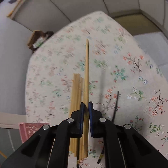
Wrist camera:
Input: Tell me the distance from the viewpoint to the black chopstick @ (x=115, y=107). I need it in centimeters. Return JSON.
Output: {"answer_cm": 16.1}
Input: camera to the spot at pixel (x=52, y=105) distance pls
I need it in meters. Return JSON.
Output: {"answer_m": 0.254}
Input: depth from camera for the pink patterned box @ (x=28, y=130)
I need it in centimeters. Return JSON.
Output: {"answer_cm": 16.3}
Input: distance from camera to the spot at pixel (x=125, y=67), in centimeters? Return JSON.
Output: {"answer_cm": 17.2}
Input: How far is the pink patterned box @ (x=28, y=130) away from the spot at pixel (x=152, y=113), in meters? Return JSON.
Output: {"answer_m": 0.322}
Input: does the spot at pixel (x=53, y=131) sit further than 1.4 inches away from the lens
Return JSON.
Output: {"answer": true}
